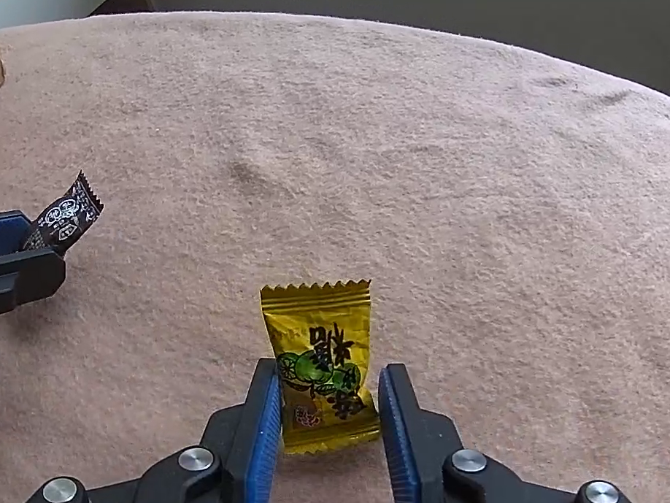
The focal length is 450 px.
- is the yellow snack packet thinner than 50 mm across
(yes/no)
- yes
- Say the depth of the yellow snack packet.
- around 111 mm
